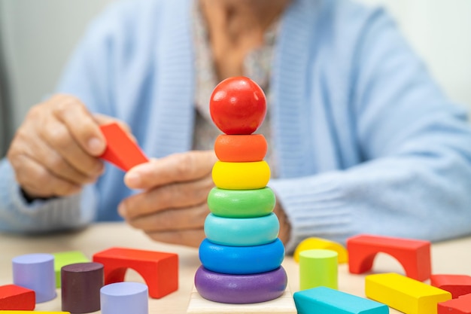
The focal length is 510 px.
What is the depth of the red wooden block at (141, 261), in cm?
54.0
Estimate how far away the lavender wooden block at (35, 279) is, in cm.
53.4
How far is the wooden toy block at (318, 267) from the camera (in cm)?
53.6
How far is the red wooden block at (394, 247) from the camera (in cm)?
59.6
